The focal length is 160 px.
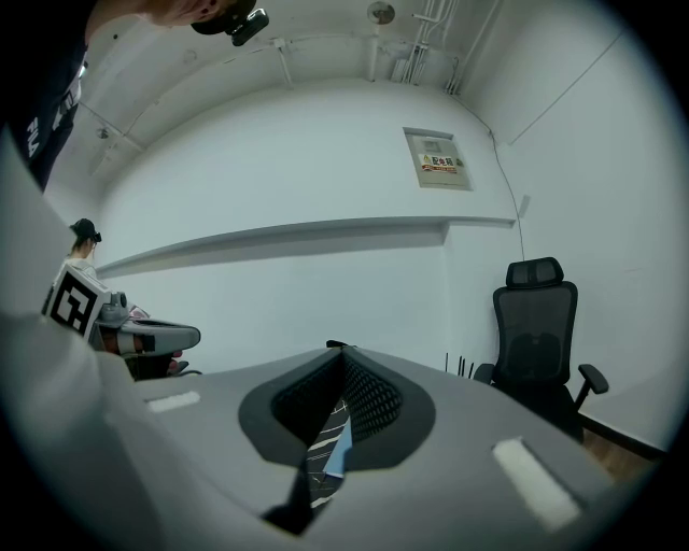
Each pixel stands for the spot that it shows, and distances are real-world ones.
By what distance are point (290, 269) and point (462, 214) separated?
3.754 feet

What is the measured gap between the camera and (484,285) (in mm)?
888

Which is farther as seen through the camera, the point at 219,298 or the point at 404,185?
the point at 219,298

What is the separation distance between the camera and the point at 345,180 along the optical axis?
87.6 cm

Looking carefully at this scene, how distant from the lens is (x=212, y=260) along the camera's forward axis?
3.204 ft

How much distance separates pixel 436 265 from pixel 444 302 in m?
0.259

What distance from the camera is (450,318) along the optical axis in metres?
0.959

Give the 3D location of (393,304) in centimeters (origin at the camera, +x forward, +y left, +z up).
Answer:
(97.8, -30.1, -20.2)

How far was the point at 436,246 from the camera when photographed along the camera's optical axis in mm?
1014

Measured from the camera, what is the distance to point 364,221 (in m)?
0.906

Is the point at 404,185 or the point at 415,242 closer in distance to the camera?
the point at 404,185

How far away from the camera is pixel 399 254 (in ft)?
3.296

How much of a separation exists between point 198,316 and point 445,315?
1.758 m

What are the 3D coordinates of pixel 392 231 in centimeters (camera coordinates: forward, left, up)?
(101.6, -30.7, 25.8)

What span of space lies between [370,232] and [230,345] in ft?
4.008

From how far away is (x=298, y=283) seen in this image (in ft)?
3.206
